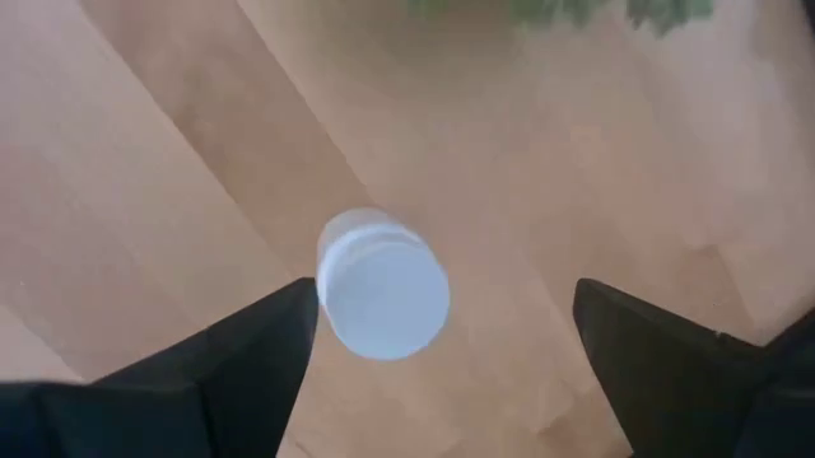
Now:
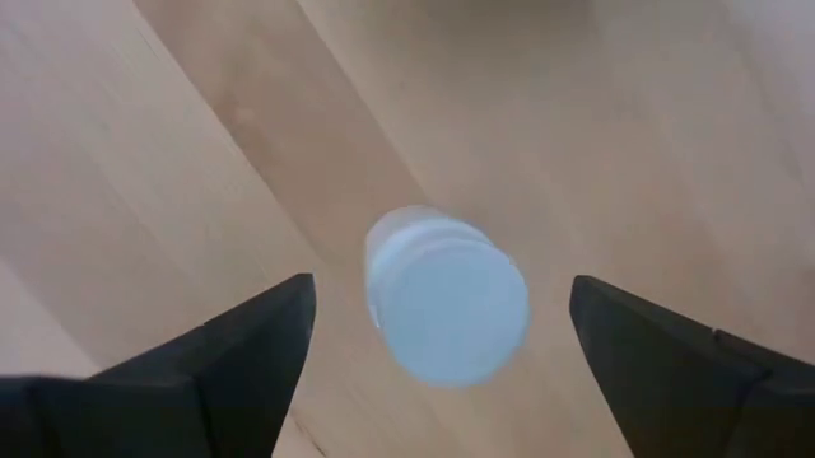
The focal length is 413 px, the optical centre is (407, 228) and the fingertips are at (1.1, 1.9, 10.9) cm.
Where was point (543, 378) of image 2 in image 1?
[470, 353]
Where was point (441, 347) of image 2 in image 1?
[379, 330]
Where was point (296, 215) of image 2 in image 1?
[253, 217]
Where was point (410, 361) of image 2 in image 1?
[355, 342]
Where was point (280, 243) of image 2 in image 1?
[240, 244]
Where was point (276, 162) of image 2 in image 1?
[233, 168]
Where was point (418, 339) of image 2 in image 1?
[360, 323]
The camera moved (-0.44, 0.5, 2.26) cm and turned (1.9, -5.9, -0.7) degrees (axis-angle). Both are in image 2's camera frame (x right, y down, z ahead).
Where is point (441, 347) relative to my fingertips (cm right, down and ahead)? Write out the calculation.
Match in image 1: (379, 330)
Lens distortion: small
Without the rotation = (379, 330) rotated by (-1.9, 5.9, 0.7) degrees = (420, 344)
Disparity in x = 420 - 441 = -21 px
Pixels from centre = 420 - 407 = 13 px
Depth = (focal length * move right - pixels from centre * move ahead) / disparity = (413 * (-0.44) - 13 * 2.26) / (-21) = (-181.72 - 29.38) / (-21) = -211.1 / (-21) = 10.1 cm
Right of the camera = (x - centre x) * depth / focal length = (441 - 407) * 10.1 / 413 = 0.8 cm
Down from the camera = (y - centre y) * depth / focal length = (347 - 228) * 10.1 / 413 = 2.9 cm
From the fingertips = (right, down, depth) - fingertips = (0.8, 2.9, 10.1) - (1.1, 1.9, 10.9) = (-0.3, 1.0, -0.8) cm
Would the fingertips close on that exact spot? yes
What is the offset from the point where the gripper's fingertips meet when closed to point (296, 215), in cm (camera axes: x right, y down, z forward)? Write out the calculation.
Match in image 1: (253, 217)
Lens distortion: small
Without the rotation = (253, 217) rotated by (-1.9, 5.9, 0.7) degrees = (300, 229)
Disparity in y = 229 - 215 = 14 px
Pixels from centre = 229 - 228 = 1 px
Depth = (focal length * move down - pixels from centre * move ahead) / disparity = (413 * 0.5 - 1 * 2.26) / 14 = (206.5 - 2.26) / 14 = 204.24 / 14 = 14.6 cm
Right of the camera = (x - centre x) * depth / focal length = (296 - 407) * 14.6 / 413 = -3.9 cm
Down from the camera = (y - centre y) * depth / focal length = (215 - 228) * 14.6 / 413 = -0.5 cm
From the fingertips = (right, down, depth) - fingertips = (-3.9, -0.5, 14.6) - (1.1, 1.9, 10.9) = (-5.0, -2.4, 3.7) cm
Would the fingertips close on that exact spot? no
